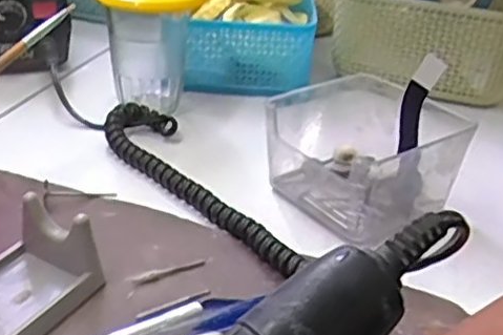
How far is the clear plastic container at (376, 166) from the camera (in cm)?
44.0
